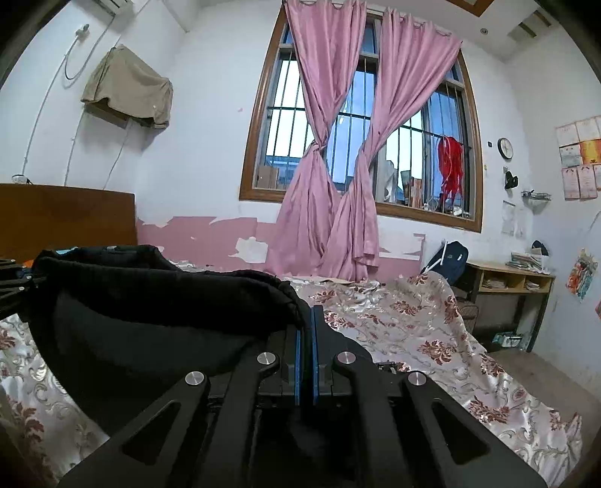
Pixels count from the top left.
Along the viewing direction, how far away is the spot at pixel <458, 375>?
0.54 metres.
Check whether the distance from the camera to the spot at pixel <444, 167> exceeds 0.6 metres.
Yes.
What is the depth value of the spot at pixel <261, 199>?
1.44 metres.
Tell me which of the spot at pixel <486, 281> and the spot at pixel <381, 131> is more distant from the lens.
The spot at pixel <381, 131>.
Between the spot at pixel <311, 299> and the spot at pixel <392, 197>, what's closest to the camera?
The spot at pixel <311, 299>.
